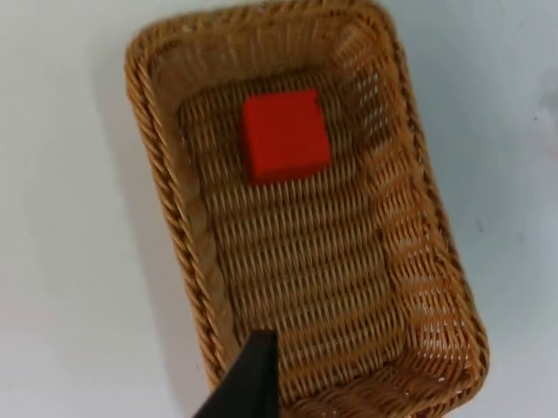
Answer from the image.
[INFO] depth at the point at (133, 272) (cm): 38.8
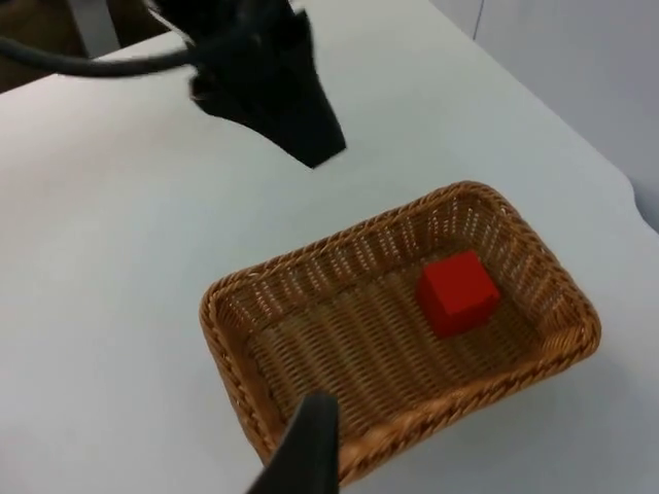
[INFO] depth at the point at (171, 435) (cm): 52.1
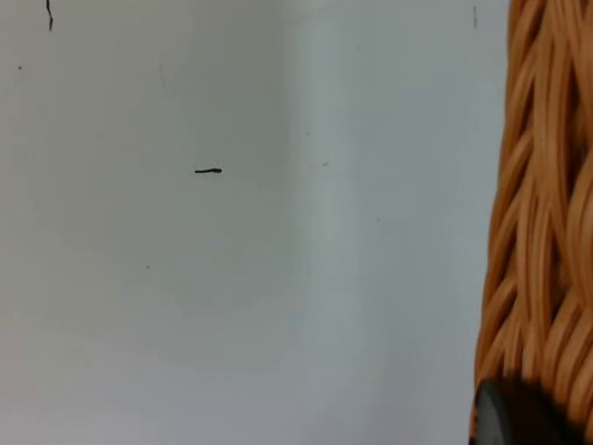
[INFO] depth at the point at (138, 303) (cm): 35.2
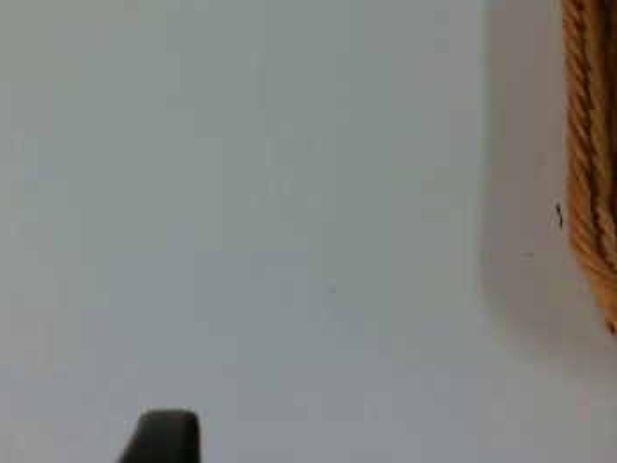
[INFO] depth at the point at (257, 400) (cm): 44.1
